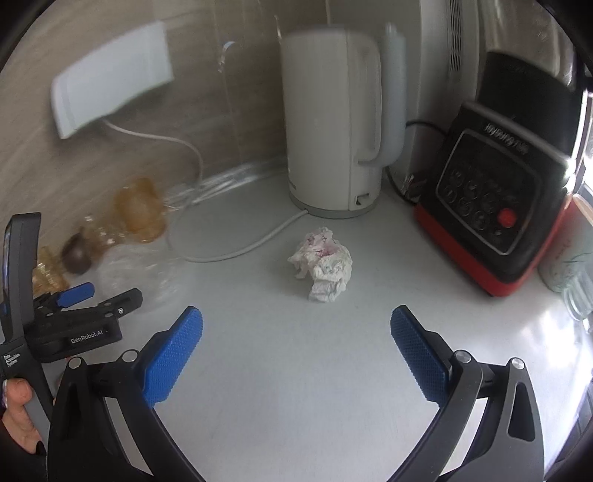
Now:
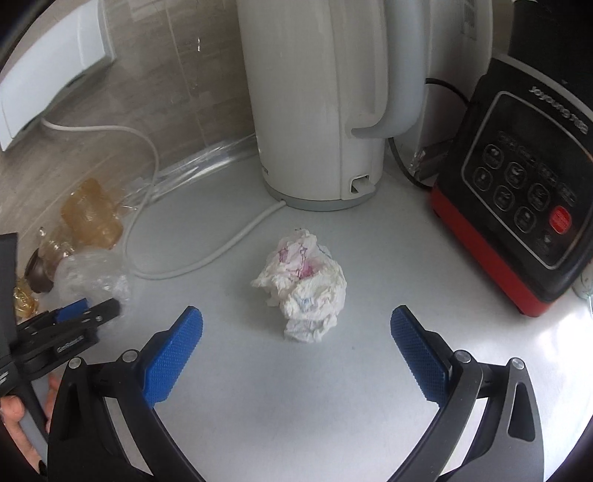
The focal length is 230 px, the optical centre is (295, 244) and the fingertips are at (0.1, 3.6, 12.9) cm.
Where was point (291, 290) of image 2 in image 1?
[316, 262]
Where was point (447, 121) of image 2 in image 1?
[431, 152]
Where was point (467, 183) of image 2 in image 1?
[439, 198]
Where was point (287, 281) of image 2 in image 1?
[314, 256]
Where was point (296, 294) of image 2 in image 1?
[320, 263]
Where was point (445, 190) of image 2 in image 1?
[424, 204]
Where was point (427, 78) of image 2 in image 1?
[413, 121]
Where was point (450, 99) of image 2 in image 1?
[432, 137]
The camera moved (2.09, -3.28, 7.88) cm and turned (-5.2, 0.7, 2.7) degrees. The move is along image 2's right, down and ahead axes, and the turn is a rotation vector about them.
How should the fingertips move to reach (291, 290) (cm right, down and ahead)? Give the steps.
In image 1: (316, 262)
Lens distortion: small
Corrected for the turn = (316, 262) rotated by (5.2, -0.7, -2.7) degrees = (313, 240)
Shift in y = 240 - 290 = -50 px
Pixels from centre = 240 - 244 = -4 px
Depth = (focal length * move down - pixels from centre * move ahead) / shift = (230 * (-3.28) - (-4) * 7.88) / (-50) = (-754.4 - (-31.52)) / (-50) = -722.88 / (-50) = 14.5 cm
Right of the camera = (x - centre x) * depth / focal length = (291 - 295) * 14.5 / 230 = -0.3 cm
Down from the camera = (y - centre y) * depth / focal length = (290 - 244) * 14.5 / 230 = 2.9 cm
Offset = (right, down, depth) - fingertips = (-0.3, 2.9, 14.5) - (0.1, 3.6, 12.9) = (-0.4, -0.7, 1.6) cm
Between the fingers? no
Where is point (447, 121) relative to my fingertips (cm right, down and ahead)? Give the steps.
In image 1: (431, 152)
Lens distortion: too large to triangulate
Estimated depth ≈ 19.3 cm
Right of the camera ≈ 17.6 cm
Down from the camera ≈ -14.3 cm
Offset = (right, down, depth) - fingertips = (17.6, -14.3, 19.3) - (0.1, 3.6, 12.9) = (17.5, -17.9, 6.4) cm
Between the fingers? no
